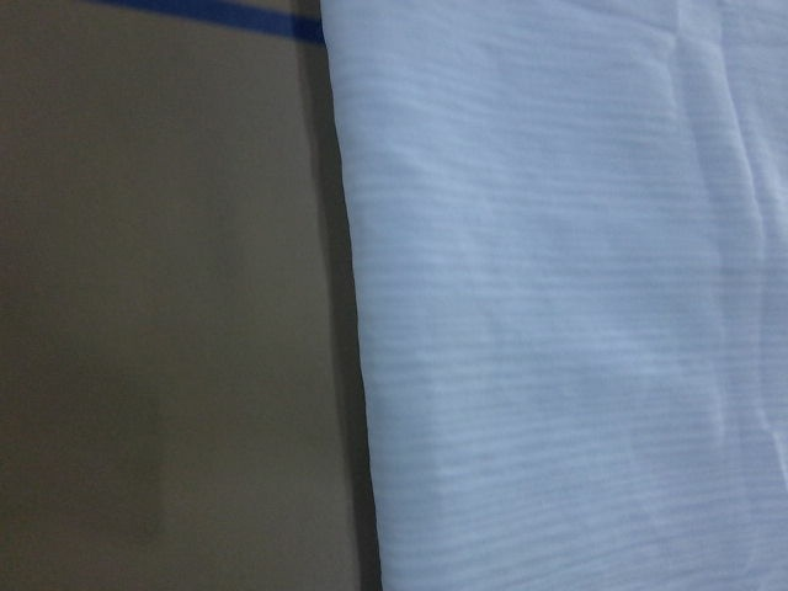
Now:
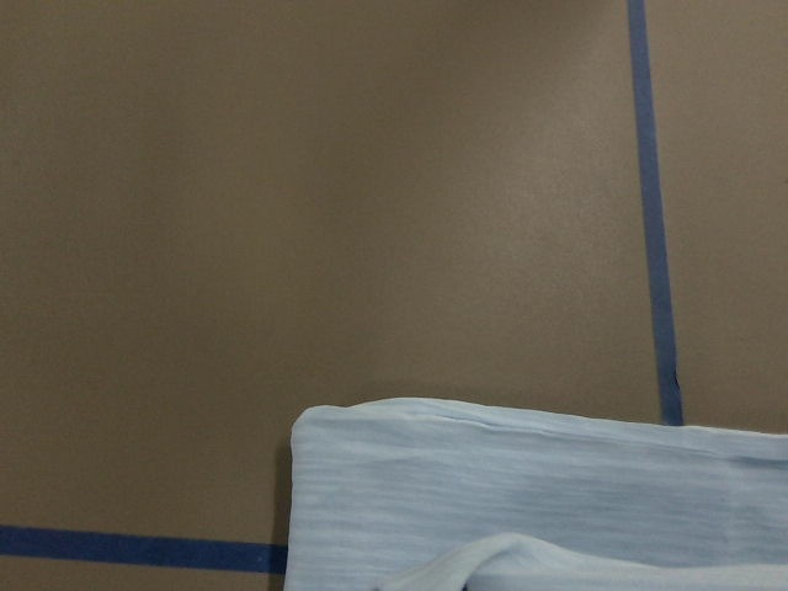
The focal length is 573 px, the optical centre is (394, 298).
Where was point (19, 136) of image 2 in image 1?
out of view
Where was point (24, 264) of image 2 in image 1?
out of view
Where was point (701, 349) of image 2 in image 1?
out of view
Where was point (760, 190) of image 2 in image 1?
out of view
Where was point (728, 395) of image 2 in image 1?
out of view
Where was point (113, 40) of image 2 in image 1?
out of view
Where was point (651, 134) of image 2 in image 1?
out of view
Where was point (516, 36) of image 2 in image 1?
out of view
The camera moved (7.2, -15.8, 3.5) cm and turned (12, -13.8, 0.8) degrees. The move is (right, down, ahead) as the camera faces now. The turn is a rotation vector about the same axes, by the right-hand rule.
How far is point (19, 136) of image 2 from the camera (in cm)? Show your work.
Match in image 1: out of view, so can't triangulate
Depth: about 22.9 cm
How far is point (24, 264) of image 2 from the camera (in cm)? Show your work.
Match in image 1: out of view, so can't triangulate
Depth: about 21.4 cm
